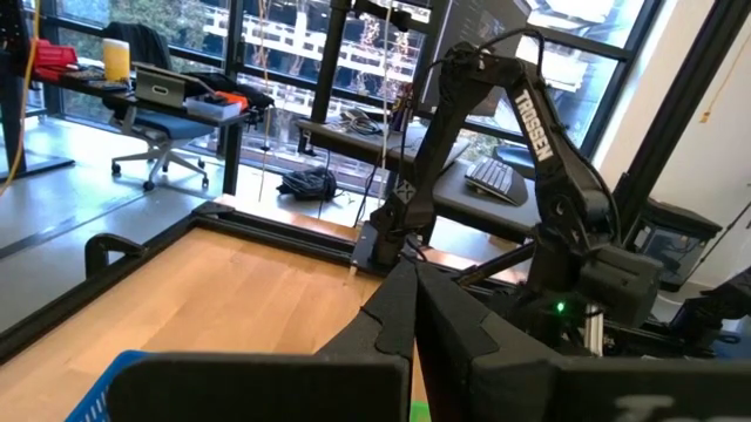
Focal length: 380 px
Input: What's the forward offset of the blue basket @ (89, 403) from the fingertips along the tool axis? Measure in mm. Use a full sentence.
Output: The approach depth from the fingertips to the blue basket @ (89, 403) is about 145 mm.
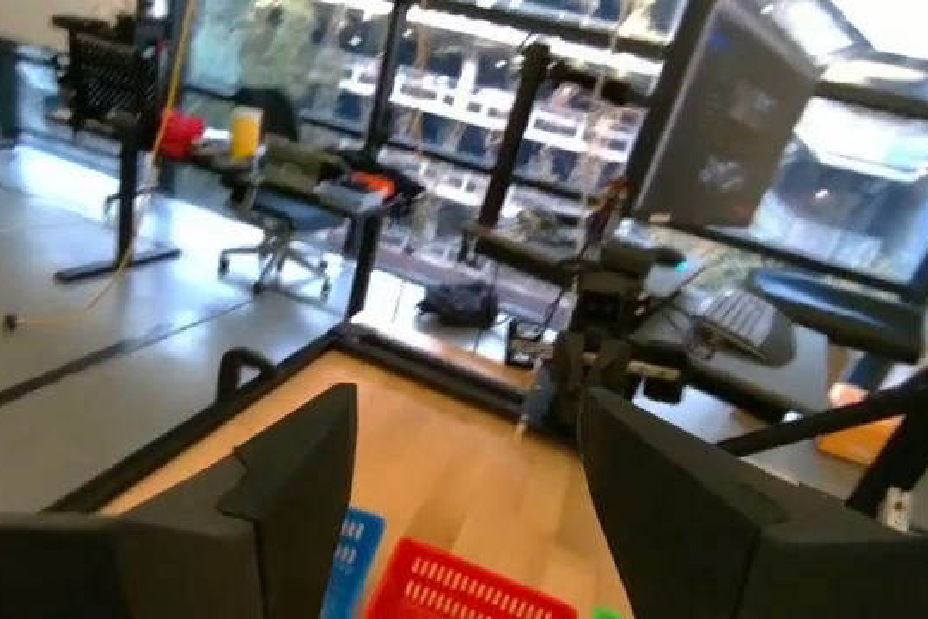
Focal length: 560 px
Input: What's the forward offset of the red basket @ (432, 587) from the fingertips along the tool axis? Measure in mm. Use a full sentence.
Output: The approach depth from the fingertips to the red basket @ (432, 587) is about 249 mm.
